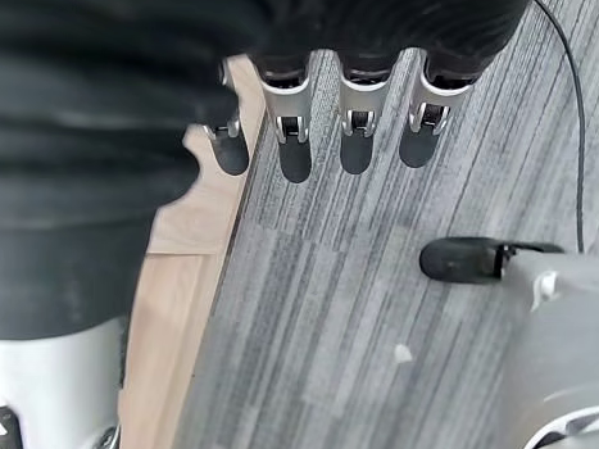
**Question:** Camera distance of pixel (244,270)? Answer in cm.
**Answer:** ~68.8 cm

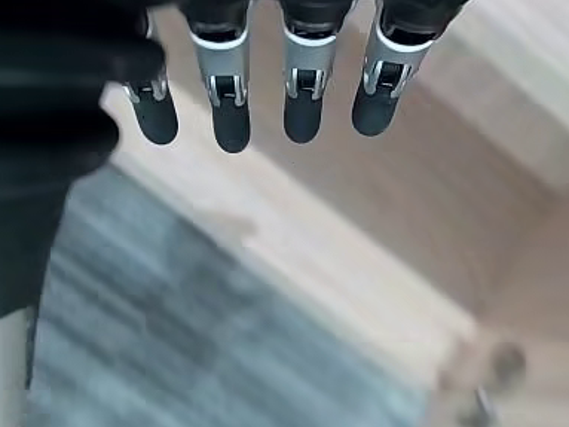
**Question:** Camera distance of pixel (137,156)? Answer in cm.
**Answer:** ~53.1 cm

